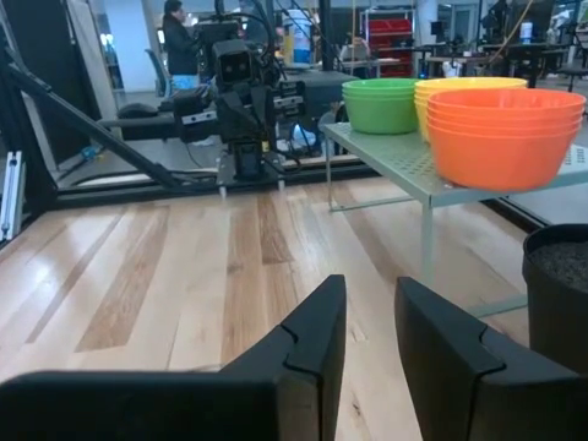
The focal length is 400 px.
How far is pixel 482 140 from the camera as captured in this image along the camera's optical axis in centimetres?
27.8

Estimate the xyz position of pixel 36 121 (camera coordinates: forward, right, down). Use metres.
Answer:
(0.711, -0.431, -0.166)

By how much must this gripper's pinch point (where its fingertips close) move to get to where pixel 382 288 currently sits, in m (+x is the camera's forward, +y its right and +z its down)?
(0.317, 0.075, 0.054)

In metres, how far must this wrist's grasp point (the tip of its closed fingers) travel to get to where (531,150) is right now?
0.229

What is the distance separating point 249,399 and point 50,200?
821 mm

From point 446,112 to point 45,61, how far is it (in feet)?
12.844

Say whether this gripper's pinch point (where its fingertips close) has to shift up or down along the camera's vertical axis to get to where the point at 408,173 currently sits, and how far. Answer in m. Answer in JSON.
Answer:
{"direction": "up", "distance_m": 0.061}

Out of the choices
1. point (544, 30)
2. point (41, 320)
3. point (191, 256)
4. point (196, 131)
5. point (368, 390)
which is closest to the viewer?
point (368, 390)

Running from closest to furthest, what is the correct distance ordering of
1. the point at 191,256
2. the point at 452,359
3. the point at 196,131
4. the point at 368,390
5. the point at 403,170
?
the point at 452,359, the point at 368,390, the point at 403,170, the point at 191,256, the point at 196,131

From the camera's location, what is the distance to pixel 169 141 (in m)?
1.222

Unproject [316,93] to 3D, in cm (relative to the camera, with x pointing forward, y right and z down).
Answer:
(134.8, 7.9, -42.9)

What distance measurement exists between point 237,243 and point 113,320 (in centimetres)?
18.7

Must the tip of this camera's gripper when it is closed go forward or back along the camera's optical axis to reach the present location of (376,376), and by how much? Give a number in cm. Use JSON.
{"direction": "forward", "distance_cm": 20.4}

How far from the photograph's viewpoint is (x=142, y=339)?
0.386 meters

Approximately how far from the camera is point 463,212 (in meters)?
0.588

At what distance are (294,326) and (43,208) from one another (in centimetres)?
79.3

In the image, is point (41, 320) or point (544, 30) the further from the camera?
point (544, 30)

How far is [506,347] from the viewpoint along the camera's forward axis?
0.208 ft

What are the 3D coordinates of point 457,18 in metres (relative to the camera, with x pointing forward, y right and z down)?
(4.281, 1.829, -2.256)

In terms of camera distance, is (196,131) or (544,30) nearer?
(196,131)

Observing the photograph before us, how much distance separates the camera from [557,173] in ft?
1.031

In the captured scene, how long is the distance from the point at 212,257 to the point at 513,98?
0.387m

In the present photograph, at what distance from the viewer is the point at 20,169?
68.6 cm

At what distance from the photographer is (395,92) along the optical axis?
1.554ft

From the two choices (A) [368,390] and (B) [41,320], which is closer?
(A) [368,390]

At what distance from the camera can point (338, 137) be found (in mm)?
516

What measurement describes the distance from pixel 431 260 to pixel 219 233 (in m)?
0.345
